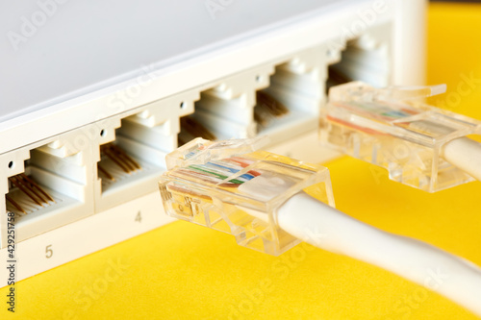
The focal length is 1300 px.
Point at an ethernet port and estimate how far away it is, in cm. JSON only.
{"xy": [46, 190], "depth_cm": 17.4}
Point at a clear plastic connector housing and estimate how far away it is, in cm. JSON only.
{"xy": [238, 190], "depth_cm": 15.6}
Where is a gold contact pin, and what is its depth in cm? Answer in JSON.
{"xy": [29, 191], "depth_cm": 17.3}
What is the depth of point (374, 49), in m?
0.207
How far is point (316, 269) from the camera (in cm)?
16.8
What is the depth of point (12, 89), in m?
0.164
